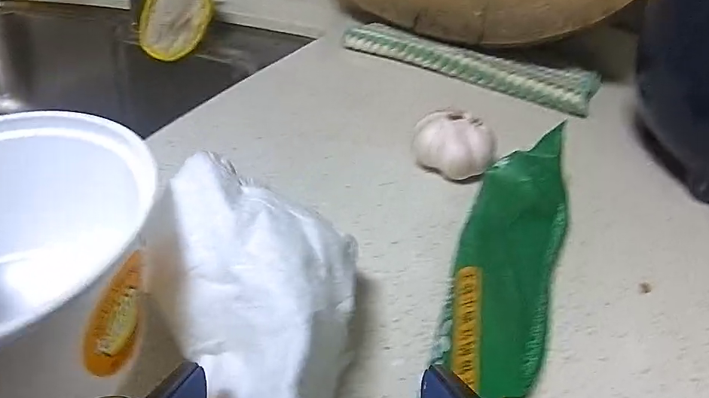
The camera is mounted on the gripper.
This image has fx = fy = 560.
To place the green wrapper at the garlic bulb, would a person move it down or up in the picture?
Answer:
up
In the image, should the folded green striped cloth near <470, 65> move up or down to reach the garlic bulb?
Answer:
down
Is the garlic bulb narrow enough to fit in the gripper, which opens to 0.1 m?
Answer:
yep
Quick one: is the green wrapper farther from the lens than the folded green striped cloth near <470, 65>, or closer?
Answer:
closer
